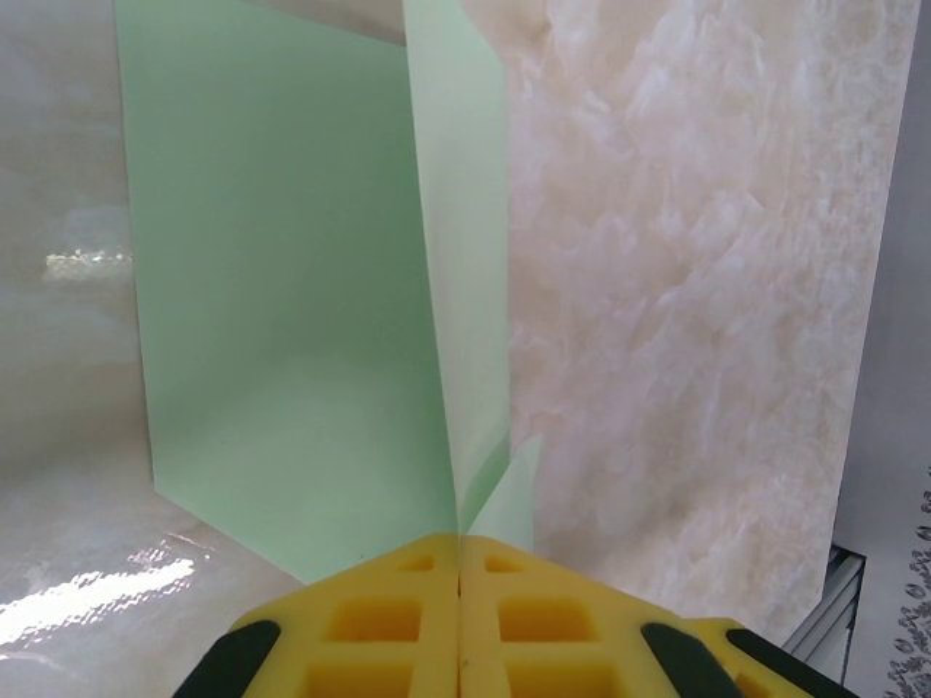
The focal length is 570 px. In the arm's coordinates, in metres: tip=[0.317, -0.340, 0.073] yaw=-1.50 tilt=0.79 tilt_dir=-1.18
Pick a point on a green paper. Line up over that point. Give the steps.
Green paper: pixel (296, 396)
Where the gripper would land: (295, 461)
Offset right in the picture: about 0.001 m
Offset up in the picture: about 0.016 m
Picture right, in the arm's axes = (cos(yaw), sin(yaw)) = (cos(-1.50), sin(-1.50)) = (0.071, -0.997)
Picture up, in the arm's axes = (-sin(yaw), cos(yaw)) = (0.997, 0.071)
Move = offset right * picture right + offset up * picture up = 0.001 * (0.071, -0.997) + 0.016 * (0.997, 0.071) = (0.016, 0.000) m
New position = tip + move = (0.317, -0.340) + (0.016, 0.000) = (0.333, -0.340) m
Distance to move = sqrt(0.016^2 + 0.000^2) = 0.016 m
Lined up before moving (within 0.02 m)? 0.016 < 0.02, so yes
